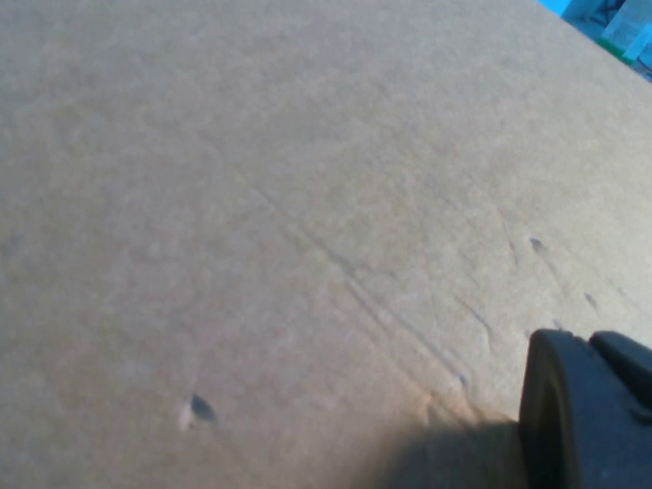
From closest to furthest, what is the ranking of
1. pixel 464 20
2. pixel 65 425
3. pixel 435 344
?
pixel 65 425 < pixel 435 344 < pixel 464 20

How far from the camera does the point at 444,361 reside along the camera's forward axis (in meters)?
0.145

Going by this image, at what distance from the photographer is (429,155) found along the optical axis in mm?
197

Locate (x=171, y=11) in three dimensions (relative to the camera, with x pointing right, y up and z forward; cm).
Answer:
(-4.5, 6.8, 19.6)

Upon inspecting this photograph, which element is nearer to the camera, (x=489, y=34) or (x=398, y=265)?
(x=398, y=265)

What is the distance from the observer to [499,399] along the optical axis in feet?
0.472

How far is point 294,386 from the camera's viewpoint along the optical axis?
126 millimetres

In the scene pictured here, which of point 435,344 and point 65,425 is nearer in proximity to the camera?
point 65,425

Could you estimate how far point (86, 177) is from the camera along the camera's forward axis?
0.461ft

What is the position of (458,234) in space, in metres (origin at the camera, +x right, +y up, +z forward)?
(0.035, 0.003, 0.177)

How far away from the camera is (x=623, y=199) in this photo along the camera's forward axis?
22.6cm

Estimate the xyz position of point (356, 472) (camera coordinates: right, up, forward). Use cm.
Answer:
(0.5, -4.1, 11.9)

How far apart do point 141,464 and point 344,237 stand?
7.3 cm

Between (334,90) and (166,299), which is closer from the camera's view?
(166,299)

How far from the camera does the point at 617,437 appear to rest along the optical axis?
0.082 meters

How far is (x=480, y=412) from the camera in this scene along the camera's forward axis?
0.140 m

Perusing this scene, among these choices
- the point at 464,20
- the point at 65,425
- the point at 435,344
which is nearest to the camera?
the point at 65,425

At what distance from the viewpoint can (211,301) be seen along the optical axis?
5.18 inches

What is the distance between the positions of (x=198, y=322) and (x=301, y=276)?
0.090 feet

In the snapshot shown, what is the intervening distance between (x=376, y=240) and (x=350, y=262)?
0.040 ft

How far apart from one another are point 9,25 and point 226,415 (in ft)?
0.375

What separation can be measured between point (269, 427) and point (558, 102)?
0.631ft

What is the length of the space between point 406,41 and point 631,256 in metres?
0.108
